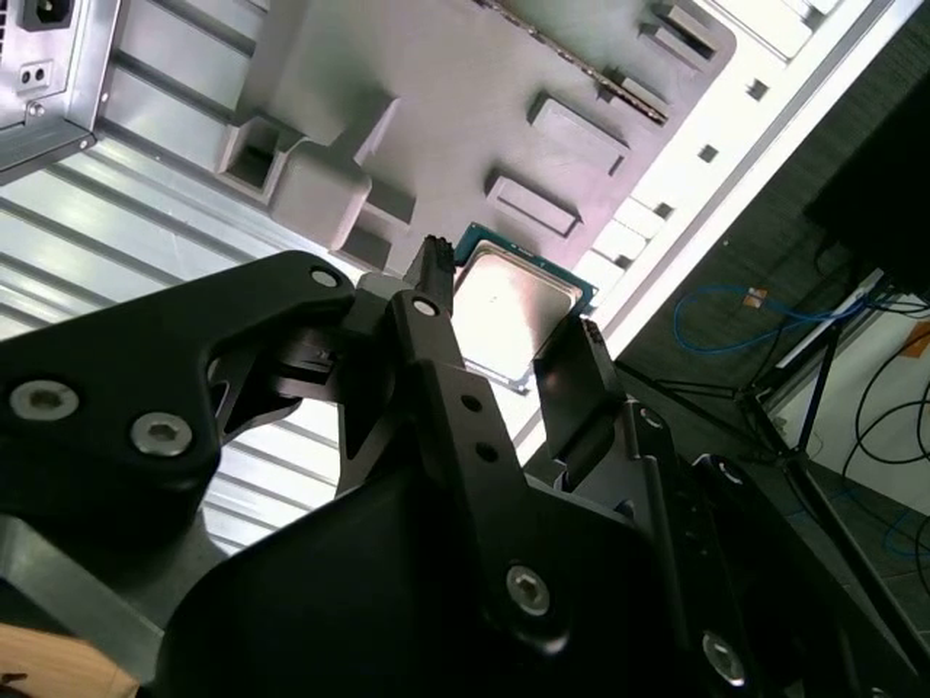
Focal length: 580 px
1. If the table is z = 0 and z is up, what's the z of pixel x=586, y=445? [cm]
23.8 centimeters
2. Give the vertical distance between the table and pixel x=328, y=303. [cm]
24.5 centimeters
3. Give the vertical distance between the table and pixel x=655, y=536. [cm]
27.7 centimeters
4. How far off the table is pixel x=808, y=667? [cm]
28.7 centimeters
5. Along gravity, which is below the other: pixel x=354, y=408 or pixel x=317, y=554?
Pixel x=354, y=408
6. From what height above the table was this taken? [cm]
33.4 centimeters
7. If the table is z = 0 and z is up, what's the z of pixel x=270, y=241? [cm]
0.0 centimeters
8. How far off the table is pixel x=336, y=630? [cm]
30.2 centimeters
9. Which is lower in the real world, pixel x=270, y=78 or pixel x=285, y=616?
Pixel x=270, y=78
